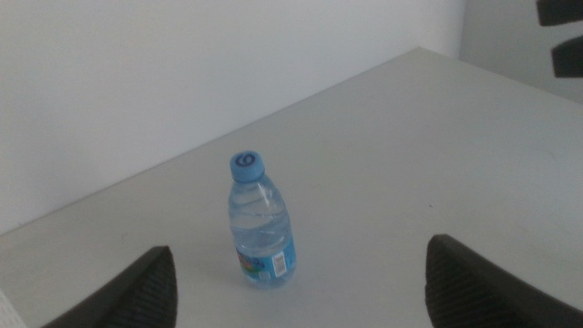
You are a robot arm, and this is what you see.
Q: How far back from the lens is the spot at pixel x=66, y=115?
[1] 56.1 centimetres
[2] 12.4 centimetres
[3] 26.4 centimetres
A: [1] 56.1 centimetres
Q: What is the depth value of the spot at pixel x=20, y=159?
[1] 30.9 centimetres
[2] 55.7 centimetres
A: [2] 55.7 centimetres
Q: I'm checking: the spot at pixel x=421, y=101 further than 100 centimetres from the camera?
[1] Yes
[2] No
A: [2] No
